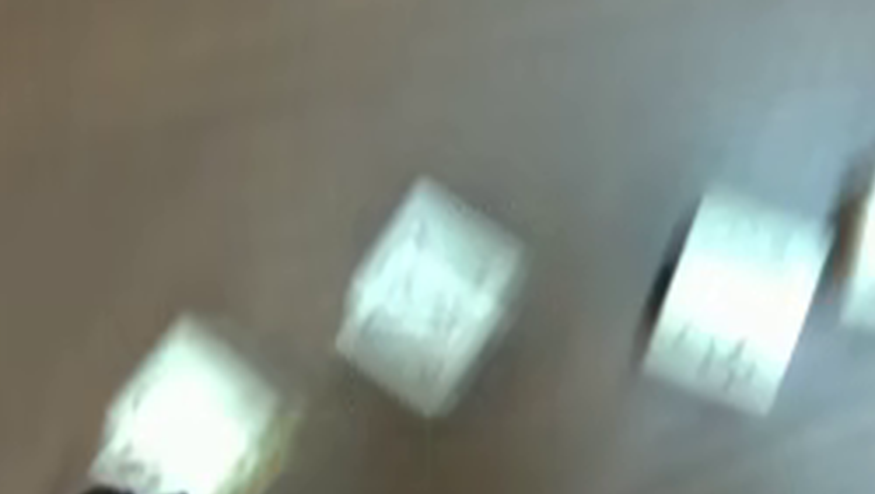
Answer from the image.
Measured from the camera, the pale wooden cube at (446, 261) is 10 in away.
